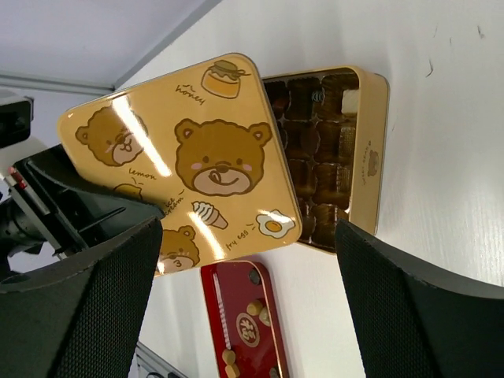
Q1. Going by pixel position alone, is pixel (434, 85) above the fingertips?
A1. yes

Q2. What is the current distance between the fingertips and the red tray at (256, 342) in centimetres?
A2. 40.9 centimetres

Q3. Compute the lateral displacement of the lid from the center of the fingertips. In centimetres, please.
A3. left: 5.7 centimetres

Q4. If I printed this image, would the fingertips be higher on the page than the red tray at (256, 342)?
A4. yes

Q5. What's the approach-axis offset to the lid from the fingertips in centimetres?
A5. 12.0 centimetres

